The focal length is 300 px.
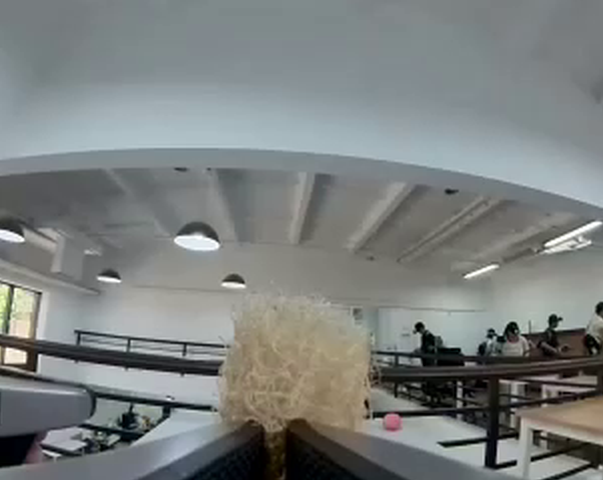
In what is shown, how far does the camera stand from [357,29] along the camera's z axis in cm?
211.1

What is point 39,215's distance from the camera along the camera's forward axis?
4916 millimetres

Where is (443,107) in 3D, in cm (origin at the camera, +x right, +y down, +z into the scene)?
(98.6, -93.7, 196.3)

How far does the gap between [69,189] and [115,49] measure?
361.7 cm

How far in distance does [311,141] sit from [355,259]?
472.4 cm

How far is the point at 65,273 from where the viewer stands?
13.508ft

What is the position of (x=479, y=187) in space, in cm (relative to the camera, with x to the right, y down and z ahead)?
(118.9, -37.2, 189.1)

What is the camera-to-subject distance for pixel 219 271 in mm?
5911

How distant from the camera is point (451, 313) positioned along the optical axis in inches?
234.38

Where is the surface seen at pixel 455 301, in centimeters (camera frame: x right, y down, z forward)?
(327.4, 123.2, 597.2)

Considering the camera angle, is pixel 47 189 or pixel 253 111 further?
pixel 47 189

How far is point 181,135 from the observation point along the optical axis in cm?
166.2

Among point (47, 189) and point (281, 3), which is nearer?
point (281, 3)

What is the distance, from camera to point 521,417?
1.21 m

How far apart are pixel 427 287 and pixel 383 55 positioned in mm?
5075

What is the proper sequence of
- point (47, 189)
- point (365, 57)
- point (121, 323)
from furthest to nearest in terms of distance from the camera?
point (121, 323) > point (47, 189) > point (365, 57)

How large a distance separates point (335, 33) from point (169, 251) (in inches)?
203.83

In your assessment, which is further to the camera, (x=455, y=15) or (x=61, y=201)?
(x=61, y=201)

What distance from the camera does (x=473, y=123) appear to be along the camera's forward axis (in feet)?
6.41

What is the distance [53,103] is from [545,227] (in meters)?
7.11

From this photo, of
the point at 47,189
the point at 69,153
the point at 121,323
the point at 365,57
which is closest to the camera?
the point at 69,153

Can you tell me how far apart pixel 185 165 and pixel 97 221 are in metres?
5.08

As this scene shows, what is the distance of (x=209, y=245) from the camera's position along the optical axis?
10.623 ft
